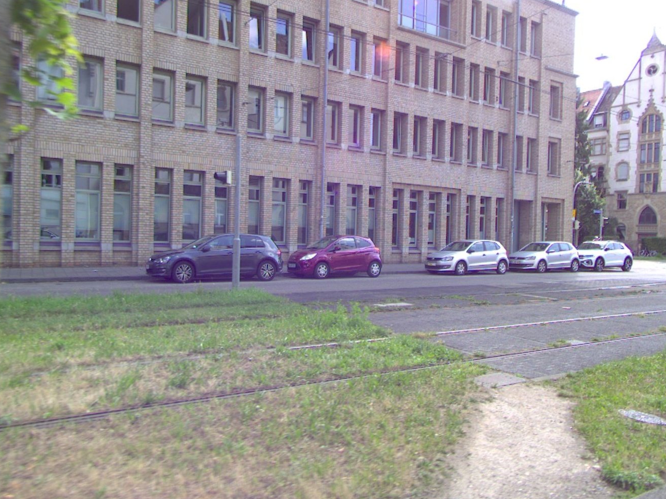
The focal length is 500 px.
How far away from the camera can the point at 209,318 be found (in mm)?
7588

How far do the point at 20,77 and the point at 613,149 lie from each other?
7287cm

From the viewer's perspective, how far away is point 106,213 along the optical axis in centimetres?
1731

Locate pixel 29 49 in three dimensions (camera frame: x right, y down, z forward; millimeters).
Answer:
(-1113, -704, 1767)

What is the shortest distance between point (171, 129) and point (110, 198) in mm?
3354

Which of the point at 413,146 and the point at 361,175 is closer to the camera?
the point at 361,175

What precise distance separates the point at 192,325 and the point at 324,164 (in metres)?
15.6

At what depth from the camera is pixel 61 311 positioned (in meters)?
7.76

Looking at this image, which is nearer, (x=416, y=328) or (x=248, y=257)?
(x=416, y=328)

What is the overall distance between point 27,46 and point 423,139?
24461mm

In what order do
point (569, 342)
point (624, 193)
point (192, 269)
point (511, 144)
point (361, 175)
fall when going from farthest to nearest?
point (624, 193), point (511, 144), point (361, 175), point (192, 269), point (569, 342)

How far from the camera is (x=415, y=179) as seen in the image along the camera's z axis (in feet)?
82.0

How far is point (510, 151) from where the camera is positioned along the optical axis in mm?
28380

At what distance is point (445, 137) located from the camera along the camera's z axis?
2579 centimetres

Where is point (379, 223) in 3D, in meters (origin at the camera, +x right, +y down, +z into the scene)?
(2.18, -1.18, 23.90)

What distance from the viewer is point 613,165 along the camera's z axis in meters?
64.0

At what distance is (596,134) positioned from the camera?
218 ft

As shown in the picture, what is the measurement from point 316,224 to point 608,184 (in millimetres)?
55757

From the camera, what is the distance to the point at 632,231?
62.5m

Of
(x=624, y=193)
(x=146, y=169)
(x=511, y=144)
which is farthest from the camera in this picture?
(x=624, y=193)

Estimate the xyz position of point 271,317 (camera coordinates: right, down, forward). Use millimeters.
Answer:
(-1000, 1060, 7996)

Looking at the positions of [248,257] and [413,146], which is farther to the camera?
[413,146]

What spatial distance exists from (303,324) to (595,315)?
5.81 meters
